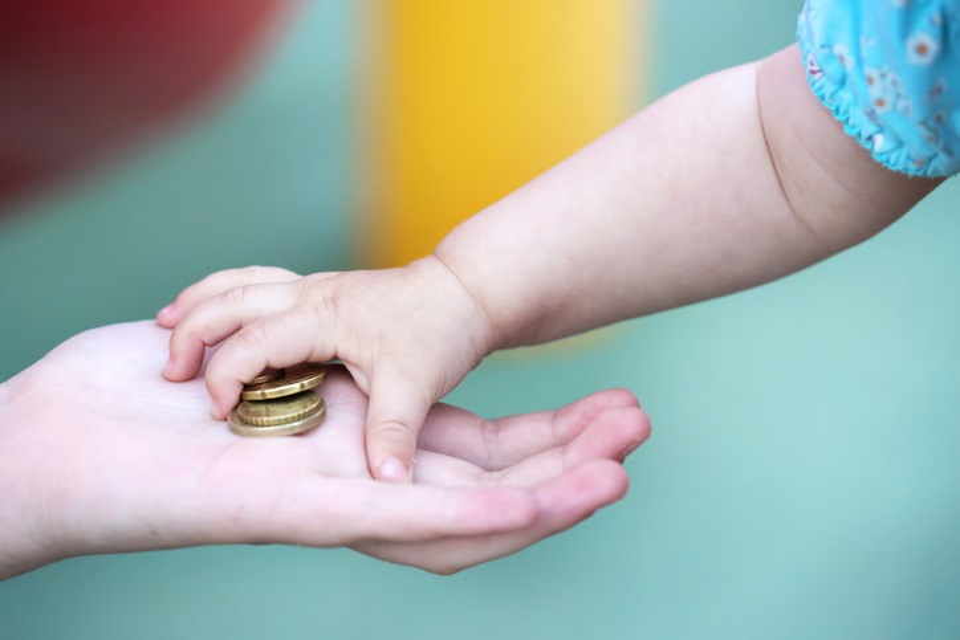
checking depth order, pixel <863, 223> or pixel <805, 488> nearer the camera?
pixel <863, 223>
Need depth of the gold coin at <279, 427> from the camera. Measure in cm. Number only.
39.6
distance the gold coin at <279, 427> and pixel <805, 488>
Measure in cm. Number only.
24.6
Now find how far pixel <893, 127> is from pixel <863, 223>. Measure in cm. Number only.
5.2
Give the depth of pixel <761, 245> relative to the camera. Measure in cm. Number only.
45.0
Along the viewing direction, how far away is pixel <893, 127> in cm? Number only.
39.4
